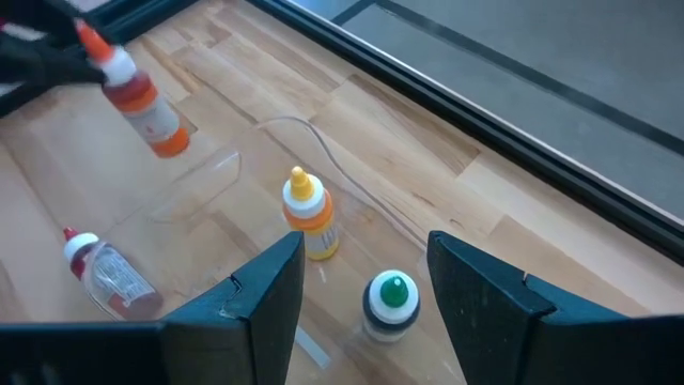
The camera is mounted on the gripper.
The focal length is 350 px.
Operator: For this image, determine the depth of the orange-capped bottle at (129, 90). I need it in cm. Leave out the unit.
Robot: 25.3
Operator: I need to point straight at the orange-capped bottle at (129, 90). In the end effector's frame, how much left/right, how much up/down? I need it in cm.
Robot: left 16.6; up 3.7
